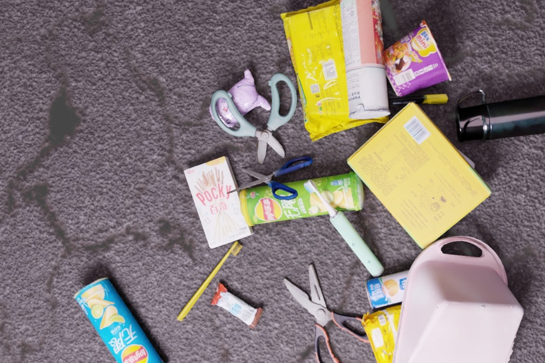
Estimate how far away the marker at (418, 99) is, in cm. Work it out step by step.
Opposite edges: (388, 100), (448, 98)
Physical span parallel to the image plane ≈ 10.6 cm
Span in the image = sqrt((448 - 388)^2 + (100 - 98)^2) = 60 px
Focal length ≈ 570 px
Distance from the camera = focal length * physical span / span in the image = 570 * 10.6 / 60 = 100.7 cm
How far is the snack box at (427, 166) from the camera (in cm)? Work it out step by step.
Opposite edges: (379, 129), (459, 221)
Physical span parallel to the image plane ≈ 21.4 cm
Span in the image = sqrt((459 - 379)^2 + (221 - 129)^2) = 122 px
Distance from the camera = focal length * physical span / span in the image = 570 * 21.4 / 122 = 100.0 cm
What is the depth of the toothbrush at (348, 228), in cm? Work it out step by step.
Opposite edges: (308, 180), (380, 275)
Physical span parallel to the image plane ≈ 21.2 cm
Span in the image = sqrt((380 - 308)^2 + (275 - 180)^2) = 119 px
Distance from the camera = focal length * physical span / span in the image = 570 * 21.2 / 119 = 101.5 cm
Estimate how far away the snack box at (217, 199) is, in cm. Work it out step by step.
Opposite edges: (205, 163), (231, 242)
Physical span parallel to the image plane ≈ 15.8 cm
Span in the image = sqrt((231 - 205)^2 + (242 - 163)^2) = 83 px
Distance from the camera = focal length * physical span / span in the image = 570 * 15.8 / 83 = 108.5 cm
